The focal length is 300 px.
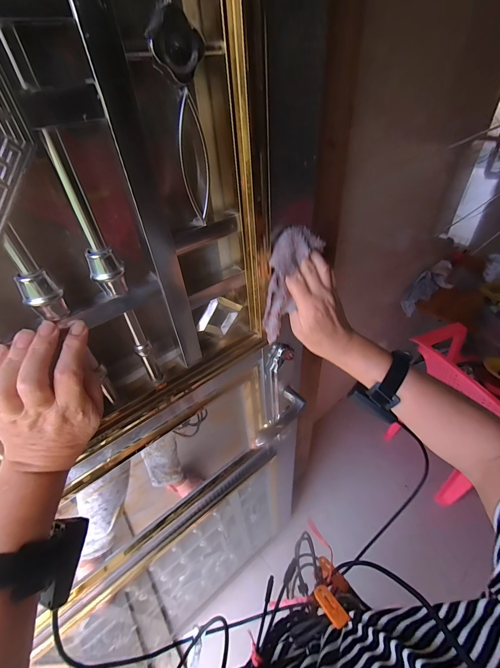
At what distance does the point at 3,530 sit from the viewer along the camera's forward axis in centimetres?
24.8

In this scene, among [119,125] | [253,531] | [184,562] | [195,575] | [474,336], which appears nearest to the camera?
[119,125]

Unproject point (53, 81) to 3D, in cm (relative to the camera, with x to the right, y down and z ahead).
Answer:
(-14.4, -18.5, 21.7)

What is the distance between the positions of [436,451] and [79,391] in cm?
41.2

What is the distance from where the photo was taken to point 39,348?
24.2cm

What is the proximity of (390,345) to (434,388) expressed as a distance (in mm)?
1673

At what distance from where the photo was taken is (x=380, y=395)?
1.278 feet

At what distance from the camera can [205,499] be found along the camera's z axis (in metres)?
0.626

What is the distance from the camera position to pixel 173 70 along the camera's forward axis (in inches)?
8.62

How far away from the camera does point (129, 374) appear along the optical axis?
37.4cm

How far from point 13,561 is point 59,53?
1.276 feet

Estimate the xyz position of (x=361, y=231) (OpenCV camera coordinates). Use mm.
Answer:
(660, -604, 1752)

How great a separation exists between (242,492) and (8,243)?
70.7 centimetres

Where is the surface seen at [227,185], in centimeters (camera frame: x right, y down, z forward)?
(-2.5, -16.3, 32.4)

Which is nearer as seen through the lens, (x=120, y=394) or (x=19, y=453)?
(x=19, y=453)

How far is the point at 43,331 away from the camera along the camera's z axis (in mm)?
250

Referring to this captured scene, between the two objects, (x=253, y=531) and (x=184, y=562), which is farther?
(x=253, y=531)

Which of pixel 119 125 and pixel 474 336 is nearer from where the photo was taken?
pixel 119 125

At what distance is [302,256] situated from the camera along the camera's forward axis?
37.2 cm

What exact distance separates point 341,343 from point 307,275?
102mm

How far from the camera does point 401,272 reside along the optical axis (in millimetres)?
1749

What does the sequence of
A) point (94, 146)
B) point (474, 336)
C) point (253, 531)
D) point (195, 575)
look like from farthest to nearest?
point (474, 336) > point (253, 531) > point (195, 575) > point (94, 146)

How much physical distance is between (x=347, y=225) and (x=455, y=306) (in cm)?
72.4
